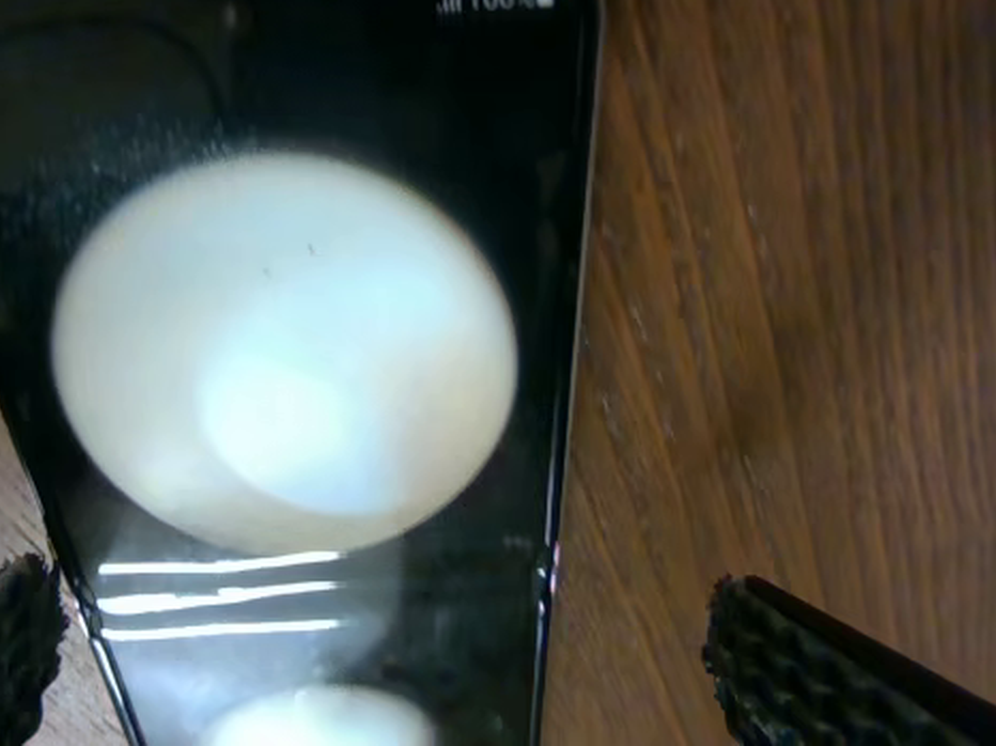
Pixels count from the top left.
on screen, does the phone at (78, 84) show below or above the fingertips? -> above
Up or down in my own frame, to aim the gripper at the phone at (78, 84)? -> up
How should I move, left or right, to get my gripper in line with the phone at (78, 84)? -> left
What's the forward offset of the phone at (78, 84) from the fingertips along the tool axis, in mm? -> 6
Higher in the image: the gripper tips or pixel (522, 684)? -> the gripper tips
